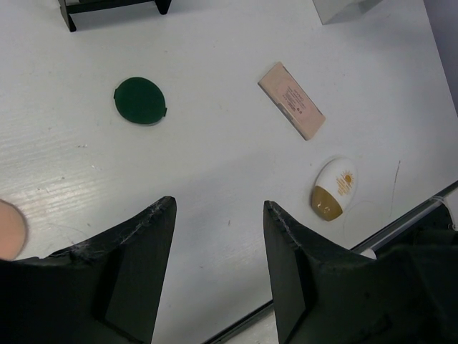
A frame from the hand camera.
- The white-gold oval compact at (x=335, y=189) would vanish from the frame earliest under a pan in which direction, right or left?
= left
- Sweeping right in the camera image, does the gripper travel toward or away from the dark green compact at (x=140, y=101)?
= away from
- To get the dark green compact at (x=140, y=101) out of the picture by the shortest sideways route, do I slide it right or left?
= left
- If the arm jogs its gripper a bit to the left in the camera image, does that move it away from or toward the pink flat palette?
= away from
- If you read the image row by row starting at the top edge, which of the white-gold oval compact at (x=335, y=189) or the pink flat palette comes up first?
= the pink flat palette
